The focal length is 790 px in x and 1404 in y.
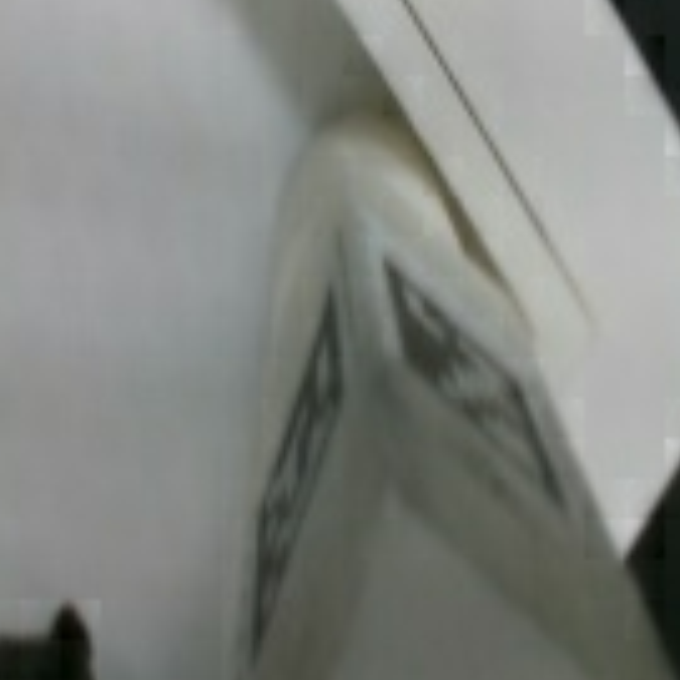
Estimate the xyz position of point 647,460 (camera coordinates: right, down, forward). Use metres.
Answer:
(0.052, 0.012, 0.136)

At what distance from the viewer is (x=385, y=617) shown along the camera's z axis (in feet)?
0.204

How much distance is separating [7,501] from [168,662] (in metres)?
0.037

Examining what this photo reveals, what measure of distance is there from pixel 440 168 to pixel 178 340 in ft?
0.188

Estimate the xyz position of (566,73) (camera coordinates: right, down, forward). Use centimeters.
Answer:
(3.5, -2.3, 12.3)

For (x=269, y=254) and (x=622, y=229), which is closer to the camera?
(x=622, y=229)

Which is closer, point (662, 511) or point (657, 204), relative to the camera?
point (657, 204)

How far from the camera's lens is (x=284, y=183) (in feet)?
0.490

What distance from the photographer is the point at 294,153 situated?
14.8 cm

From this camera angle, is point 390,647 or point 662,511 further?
point 662,511

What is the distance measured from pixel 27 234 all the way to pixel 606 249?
10.4 centimetres

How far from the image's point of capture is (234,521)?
0.162m

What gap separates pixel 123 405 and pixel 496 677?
0.108m

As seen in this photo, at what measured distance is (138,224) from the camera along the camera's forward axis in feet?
0.492

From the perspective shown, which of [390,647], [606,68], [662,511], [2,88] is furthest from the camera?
[662,511]

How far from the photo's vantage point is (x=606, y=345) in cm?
13.2

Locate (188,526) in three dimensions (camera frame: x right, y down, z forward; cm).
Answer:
(-3.0, 2.1, 16.2)

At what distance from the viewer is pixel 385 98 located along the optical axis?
0.147 meters

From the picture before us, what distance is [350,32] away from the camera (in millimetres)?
145

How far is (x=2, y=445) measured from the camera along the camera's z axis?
0.516 ft

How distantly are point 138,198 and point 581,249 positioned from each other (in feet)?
0.262

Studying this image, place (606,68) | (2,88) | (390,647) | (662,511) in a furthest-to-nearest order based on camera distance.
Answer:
(662,511) > (2,88) > (606,68) > (390,647)
